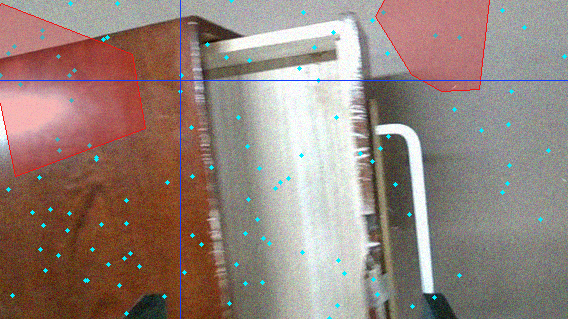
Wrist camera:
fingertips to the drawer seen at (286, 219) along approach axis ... 18.3 cm
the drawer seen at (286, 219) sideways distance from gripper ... left: 1.6 cm
